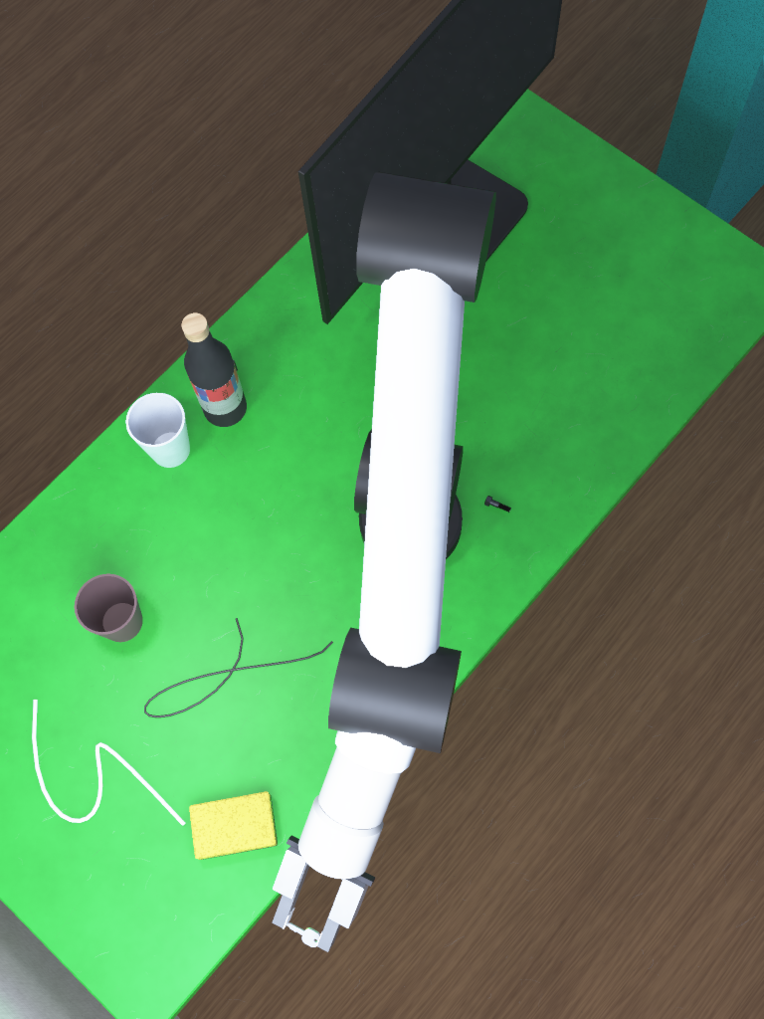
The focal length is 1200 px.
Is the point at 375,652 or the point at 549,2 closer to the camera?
the point at 375,652

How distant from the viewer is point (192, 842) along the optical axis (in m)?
1.443

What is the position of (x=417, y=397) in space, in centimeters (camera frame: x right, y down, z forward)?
(3.2, -10.1, 109.0)

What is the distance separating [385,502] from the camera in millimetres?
1110

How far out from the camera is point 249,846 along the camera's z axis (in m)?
1.414

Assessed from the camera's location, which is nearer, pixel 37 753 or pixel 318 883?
pixel 37 753

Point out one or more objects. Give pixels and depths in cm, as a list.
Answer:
- bottle [212, 374]: 149.1 cm
- monitor [427, 126]: 145.7 cm

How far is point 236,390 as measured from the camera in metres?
1.562

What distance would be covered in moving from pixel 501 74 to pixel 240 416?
56.3cm

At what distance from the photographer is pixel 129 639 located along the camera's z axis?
1.527m

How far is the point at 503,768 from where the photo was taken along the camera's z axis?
85.18 inches

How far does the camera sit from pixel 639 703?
219.6cm

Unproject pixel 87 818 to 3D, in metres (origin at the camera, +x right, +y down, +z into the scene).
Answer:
(-0.356, 0.373, 1.452)

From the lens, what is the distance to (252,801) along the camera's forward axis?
1.432 meters

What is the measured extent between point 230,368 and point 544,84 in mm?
1499

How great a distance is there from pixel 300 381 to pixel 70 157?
1.301 m

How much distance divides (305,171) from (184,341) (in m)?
1.266

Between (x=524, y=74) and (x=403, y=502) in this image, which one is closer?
(x=403, y=502)
